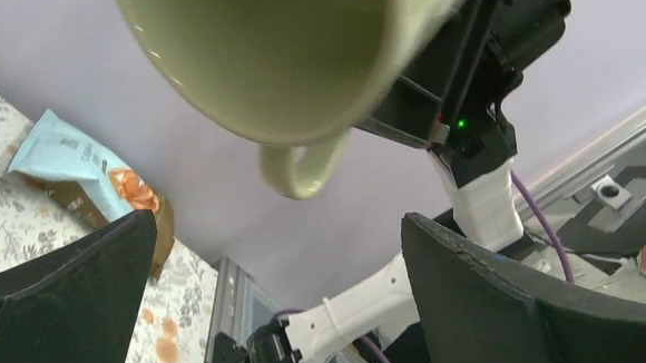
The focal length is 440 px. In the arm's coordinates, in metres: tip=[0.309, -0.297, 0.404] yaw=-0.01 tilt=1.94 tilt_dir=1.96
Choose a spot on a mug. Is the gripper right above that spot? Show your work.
Mug: at (283, 11)
Spot straight below the gripper: (276, 221)
Offset right in the picture ≈ -0.046 m
Offset up in the picture ≈ 0.027 m
Picture right, in the arm's axes = (cos(yaw), sin(yaw)) = (cos(-0.01), sin(-0.01)) = (1.000, -0.010)
Picture up, in the arm's axes = (-sin(yaw), cos(yaw)) = (0.010, 1.000)
Move = offset right × picture right + offset up × picture up = -0.046 × (1.000, -0.010) + 0.027 × (0.010, 1.000) = (-0.046, 0.027) m
Target = tip + move = (0.309, -0.297) + (-0.046, 0.027) = (0.263, -0.270) m
Length of the move = √((-0.046)² + 0.027²) = 0.053 m
Lined up (within 0.02 m)? 0.053 ≥ 0.02, so no
